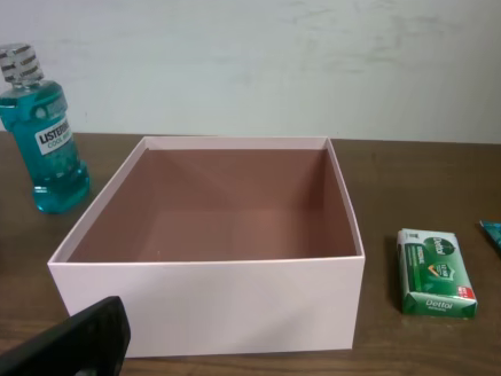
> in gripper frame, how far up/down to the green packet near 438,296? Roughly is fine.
Down 135 mm
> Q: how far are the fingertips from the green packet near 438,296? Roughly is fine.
233 mm
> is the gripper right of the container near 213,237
Yes
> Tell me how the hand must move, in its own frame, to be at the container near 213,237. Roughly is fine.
Left 99 mm, down 145 mm, forward 258 mm
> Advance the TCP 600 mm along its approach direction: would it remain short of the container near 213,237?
No
